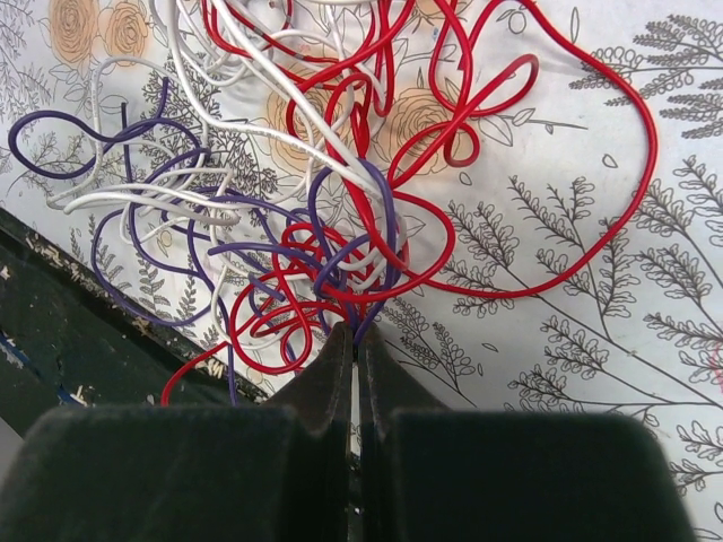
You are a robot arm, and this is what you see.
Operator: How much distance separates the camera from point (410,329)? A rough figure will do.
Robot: about 15 cm
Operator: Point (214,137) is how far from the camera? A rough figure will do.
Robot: about 18 cm
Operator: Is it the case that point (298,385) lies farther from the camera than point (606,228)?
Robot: no
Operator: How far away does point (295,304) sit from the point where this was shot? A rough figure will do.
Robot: about 15 cm
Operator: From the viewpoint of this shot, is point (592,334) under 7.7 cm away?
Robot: no
